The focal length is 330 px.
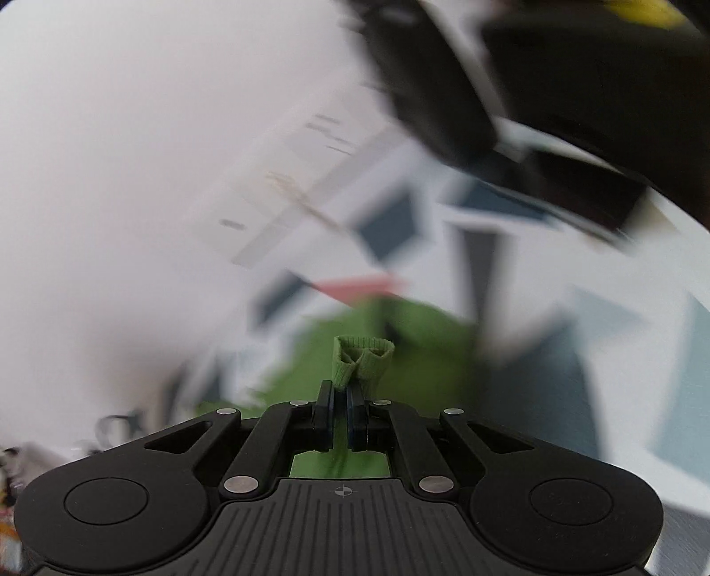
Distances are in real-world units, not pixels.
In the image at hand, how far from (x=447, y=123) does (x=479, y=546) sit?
37.6 centimetres

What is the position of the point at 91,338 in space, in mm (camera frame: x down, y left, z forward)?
(52, 453, 481)

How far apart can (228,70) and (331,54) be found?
117 millimetres

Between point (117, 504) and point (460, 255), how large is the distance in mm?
301

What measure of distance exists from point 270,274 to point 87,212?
294 millimetres

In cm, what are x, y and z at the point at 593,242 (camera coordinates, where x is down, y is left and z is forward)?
(-5.3, -20.0, 20.2)

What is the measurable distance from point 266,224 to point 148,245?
0.175 meters

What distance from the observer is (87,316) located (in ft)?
1.481

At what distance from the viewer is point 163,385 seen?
591mm

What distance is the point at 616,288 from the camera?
0.174m

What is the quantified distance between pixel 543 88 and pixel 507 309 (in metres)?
0.266

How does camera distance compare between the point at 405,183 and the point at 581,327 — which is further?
the point at 405,183

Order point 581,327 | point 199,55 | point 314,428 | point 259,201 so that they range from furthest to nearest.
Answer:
point 259,201
point 199,55
point 581,327
point 314,428

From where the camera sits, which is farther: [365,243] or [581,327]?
[365,243]

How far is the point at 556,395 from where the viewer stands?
0.174 meters

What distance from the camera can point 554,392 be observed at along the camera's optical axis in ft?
0.578

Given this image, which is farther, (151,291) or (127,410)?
(127,410)

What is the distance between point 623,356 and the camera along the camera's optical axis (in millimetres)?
152

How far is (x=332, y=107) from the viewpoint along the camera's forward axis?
1.110 ft

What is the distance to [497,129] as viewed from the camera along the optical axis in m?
0.303

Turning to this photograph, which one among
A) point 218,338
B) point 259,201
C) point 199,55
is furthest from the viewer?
point 218,338

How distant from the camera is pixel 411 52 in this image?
24.2cm

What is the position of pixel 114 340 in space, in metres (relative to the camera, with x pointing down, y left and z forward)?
(0.055, 0.406, 0.498)
